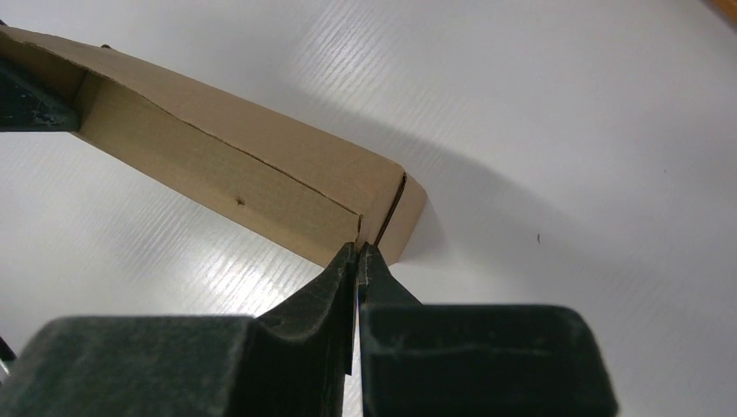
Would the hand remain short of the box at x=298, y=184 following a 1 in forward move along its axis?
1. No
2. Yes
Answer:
2
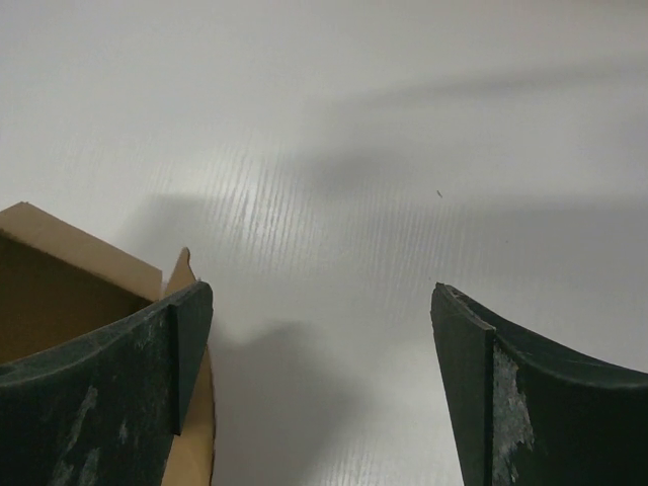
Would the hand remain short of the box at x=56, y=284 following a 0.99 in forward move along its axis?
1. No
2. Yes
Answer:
2
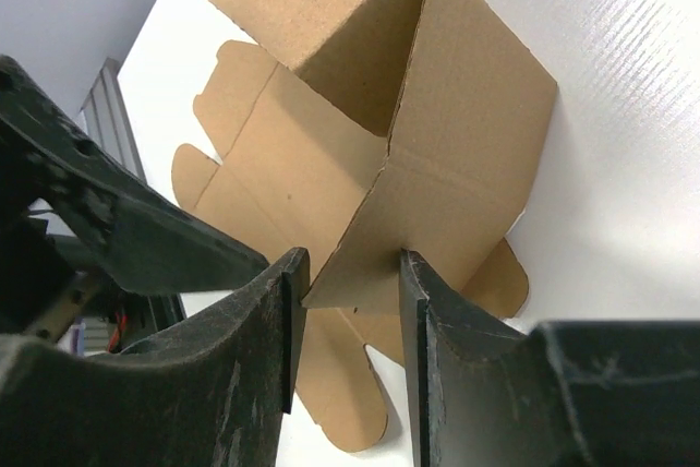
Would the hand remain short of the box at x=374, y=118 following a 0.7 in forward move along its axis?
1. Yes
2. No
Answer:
1
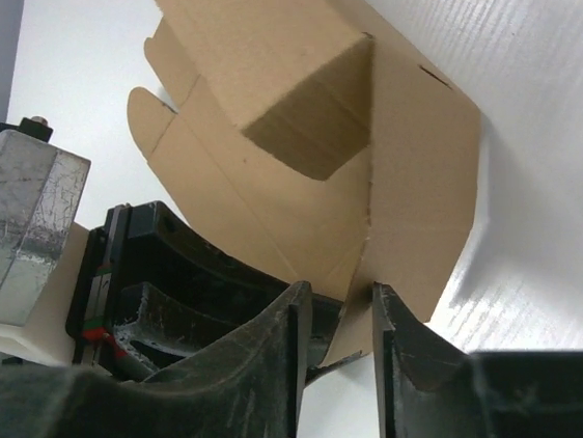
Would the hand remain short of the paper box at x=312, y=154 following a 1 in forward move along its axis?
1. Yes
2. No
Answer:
1
